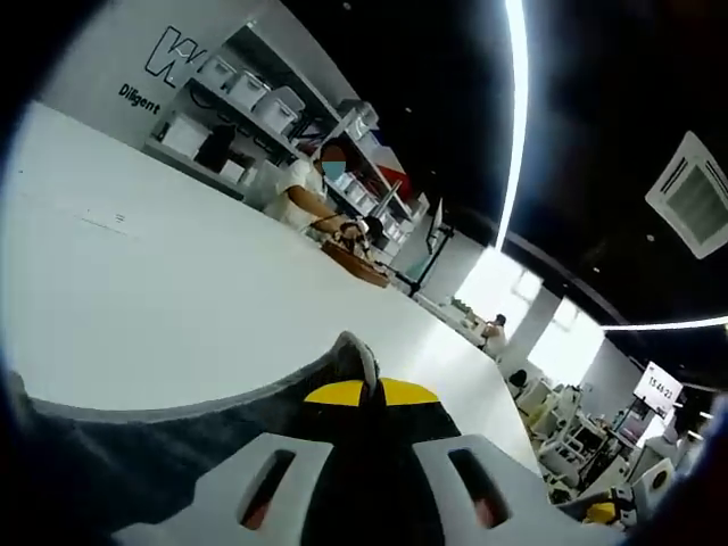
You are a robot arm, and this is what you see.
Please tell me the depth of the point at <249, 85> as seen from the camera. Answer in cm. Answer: It's about 124.6 cm away.
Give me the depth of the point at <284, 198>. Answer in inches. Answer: The depth is 48.4 in.
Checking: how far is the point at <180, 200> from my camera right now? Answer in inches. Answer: Its depth is about 14.6 in.
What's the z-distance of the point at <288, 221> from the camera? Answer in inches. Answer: I'd say 49.0 in.
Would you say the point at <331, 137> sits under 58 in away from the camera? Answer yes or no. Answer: No
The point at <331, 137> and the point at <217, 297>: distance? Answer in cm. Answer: I get 238.1 cm.
